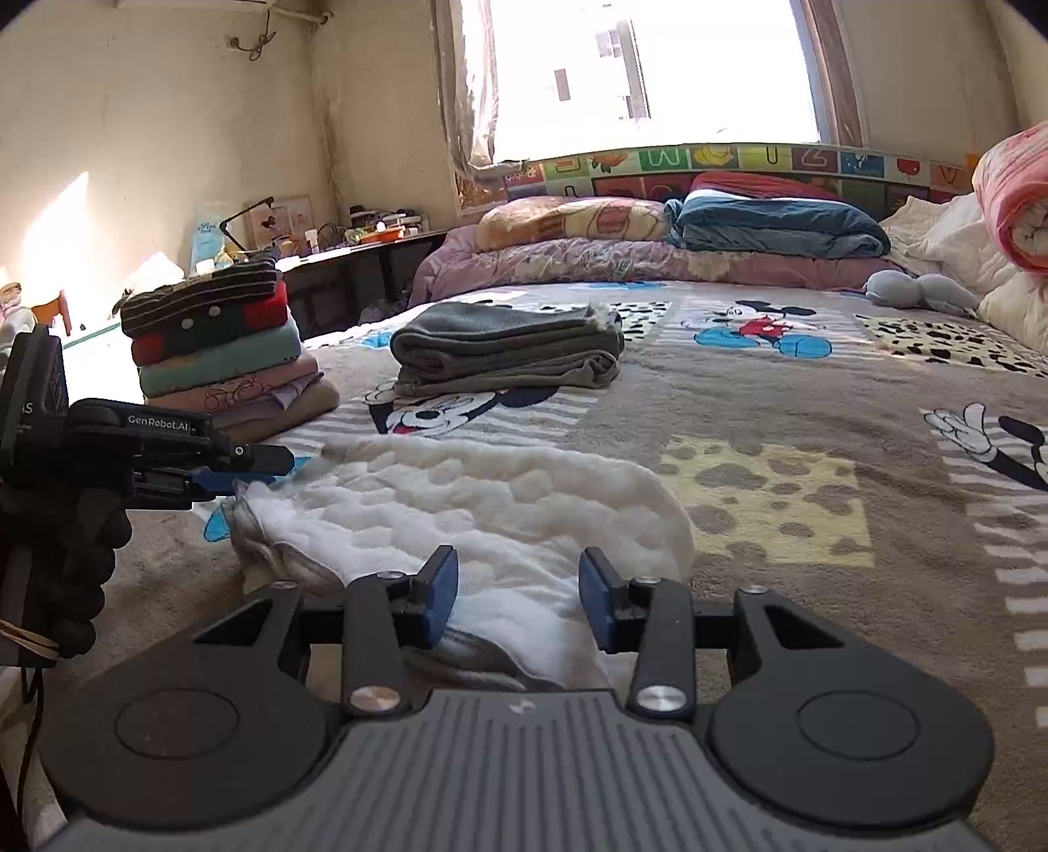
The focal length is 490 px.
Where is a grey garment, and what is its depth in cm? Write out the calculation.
Location: (456, 347)
Edges: (392, 351), (623, 339)
Size in the image = √((623 - 392)² + (351 - 339)²) = 231 px
Actual size ≈ 24.8 cm
Distance = focal length × actual size / size in the image = 490 × 24.8 / 231 = 52.6 cm
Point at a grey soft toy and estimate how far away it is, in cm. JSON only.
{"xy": [889, 288], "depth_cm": 71.0}
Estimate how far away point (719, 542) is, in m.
0.24
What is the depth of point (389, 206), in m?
1.97
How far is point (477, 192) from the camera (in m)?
1.72
